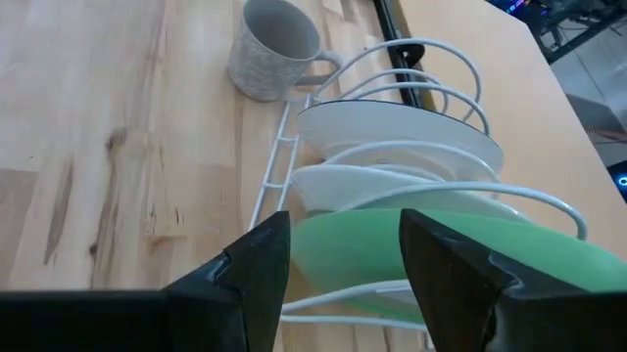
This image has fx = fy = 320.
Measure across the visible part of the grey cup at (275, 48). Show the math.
Physical size ≈ 12.5 cm
Endpoints: (233, 80), (311, 22)
Size in the image = √((311 − 233)² + (80 − 22)²) = 97 px
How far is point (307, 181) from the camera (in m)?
0.266
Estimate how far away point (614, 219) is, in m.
0.828
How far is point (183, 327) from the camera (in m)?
0.040
